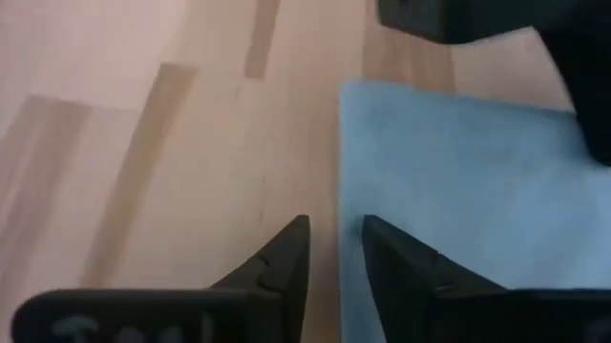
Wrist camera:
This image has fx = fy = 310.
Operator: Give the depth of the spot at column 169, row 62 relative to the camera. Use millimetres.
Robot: 132 mm
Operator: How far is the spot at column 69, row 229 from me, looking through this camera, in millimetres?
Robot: 102 mm
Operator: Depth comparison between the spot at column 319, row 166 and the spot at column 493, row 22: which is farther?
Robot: the spot at column 319, row 166
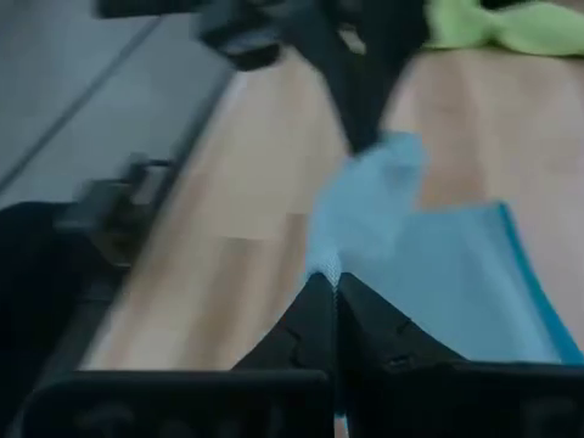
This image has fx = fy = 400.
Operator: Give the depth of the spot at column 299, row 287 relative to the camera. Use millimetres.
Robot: 245 mm
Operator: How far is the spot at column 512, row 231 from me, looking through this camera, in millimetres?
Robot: 251 mm
